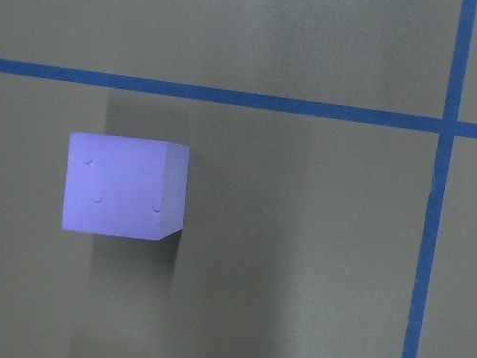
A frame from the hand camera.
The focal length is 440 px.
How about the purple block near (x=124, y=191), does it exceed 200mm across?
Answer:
No.
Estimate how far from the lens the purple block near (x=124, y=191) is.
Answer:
Roughly 27.2cm.
